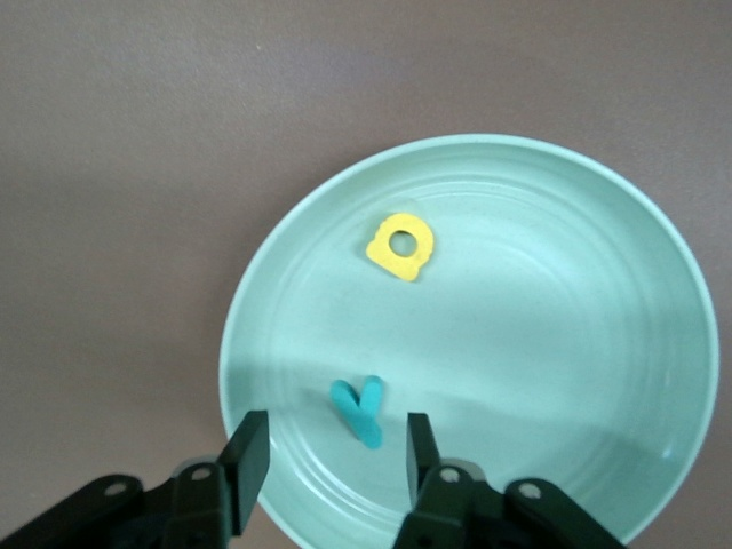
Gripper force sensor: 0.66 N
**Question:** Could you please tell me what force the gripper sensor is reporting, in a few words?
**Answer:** It reads 0.66 N

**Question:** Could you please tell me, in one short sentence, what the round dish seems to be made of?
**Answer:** The dish seems to be made of smooth plastic.

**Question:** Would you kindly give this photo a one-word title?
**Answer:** Letters

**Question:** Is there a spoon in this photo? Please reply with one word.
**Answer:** No

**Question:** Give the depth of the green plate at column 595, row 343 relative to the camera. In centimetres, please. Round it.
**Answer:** 19 centimeters

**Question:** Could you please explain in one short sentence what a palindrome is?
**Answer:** A palindrome is a word or phrase that reads the same forwards and backwards.

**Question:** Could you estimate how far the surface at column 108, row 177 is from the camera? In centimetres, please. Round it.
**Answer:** 19 centimeters

